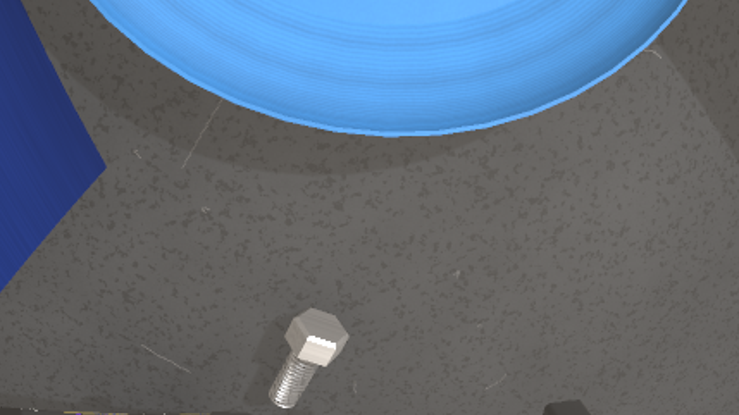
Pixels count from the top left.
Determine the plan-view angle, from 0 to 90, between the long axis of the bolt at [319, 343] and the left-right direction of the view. Approx. 65°.
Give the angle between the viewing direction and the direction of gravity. Approx. 27°.
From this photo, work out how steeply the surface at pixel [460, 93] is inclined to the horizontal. Approx. 33°.
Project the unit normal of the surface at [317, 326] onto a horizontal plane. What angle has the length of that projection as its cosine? Approx. 0°.
